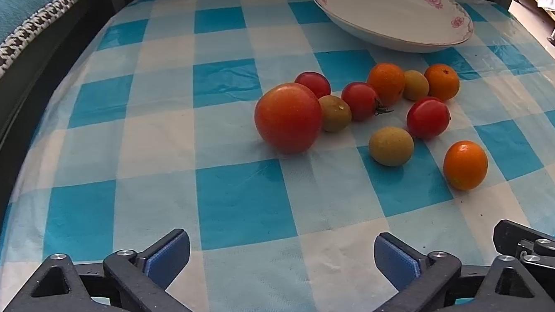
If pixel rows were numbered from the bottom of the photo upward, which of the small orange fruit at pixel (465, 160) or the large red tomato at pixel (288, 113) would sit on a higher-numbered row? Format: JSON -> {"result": "the large red tomato"}
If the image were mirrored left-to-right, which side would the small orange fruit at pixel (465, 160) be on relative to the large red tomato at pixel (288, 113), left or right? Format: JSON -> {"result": "left"}
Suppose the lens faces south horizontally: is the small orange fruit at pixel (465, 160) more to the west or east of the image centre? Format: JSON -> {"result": "west"}
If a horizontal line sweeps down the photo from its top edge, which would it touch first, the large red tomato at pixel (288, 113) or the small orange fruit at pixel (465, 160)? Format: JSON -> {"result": "the large red tomato"}
